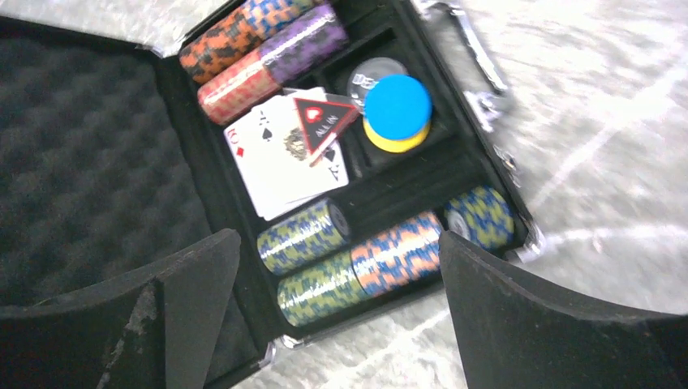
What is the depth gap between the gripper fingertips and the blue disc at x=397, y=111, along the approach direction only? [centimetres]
14.0cm.

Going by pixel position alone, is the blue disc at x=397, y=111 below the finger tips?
No.

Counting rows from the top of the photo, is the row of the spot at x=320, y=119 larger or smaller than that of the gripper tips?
Smaller.

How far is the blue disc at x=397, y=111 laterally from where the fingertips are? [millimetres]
42mm to the right.

